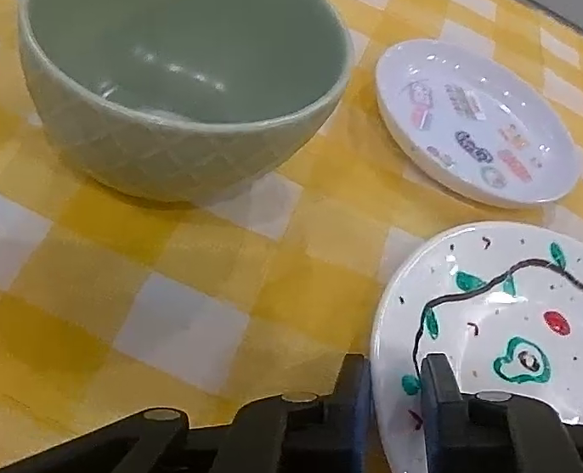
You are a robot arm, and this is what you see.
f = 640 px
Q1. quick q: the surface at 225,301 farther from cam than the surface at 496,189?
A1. No.

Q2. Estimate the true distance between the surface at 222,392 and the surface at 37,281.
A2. 5.5 centimetres.

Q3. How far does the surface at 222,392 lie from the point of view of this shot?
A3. 15.3 centimetres.

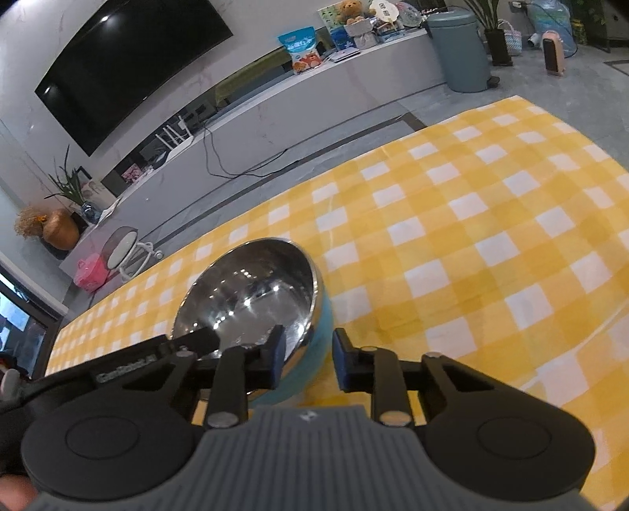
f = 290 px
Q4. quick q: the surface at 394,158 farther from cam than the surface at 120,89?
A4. No.

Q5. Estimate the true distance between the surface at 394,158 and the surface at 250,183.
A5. 114.4 centimetres.

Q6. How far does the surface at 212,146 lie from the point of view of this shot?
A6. 133.6 centimetres.

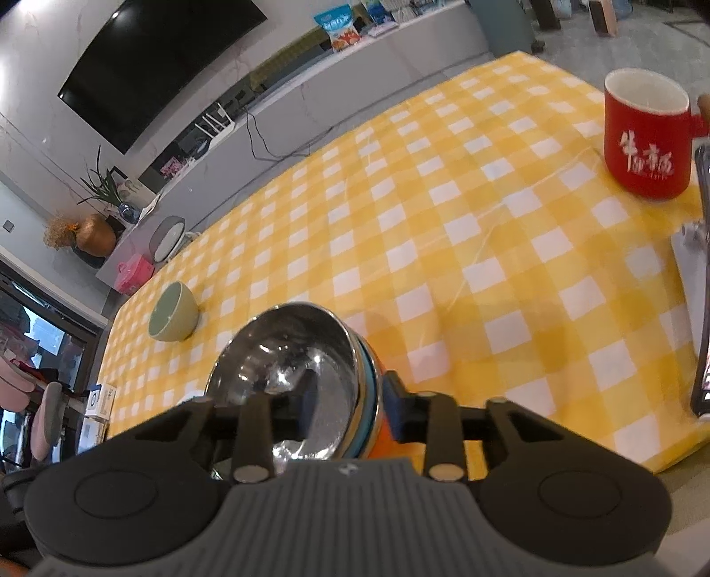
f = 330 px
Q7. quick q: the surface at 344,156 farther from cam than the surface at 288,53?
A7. No.

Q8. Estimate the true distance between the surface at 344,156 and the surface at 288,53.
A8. 140.0 centimetres.

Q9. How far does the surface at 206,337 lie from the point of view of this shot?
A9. 41.4 centimetres.

